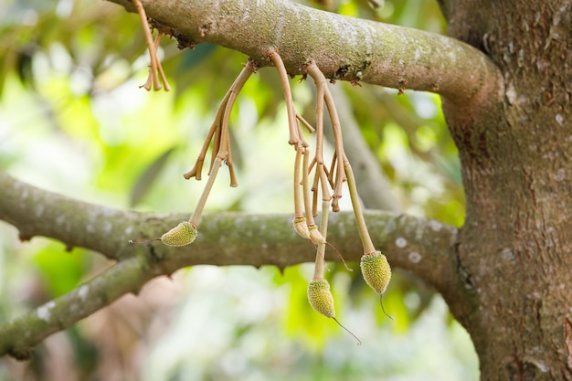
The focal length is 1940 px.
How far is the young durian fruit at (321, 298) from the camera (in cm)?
131.4
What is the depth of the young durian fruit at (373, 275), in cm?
132.2
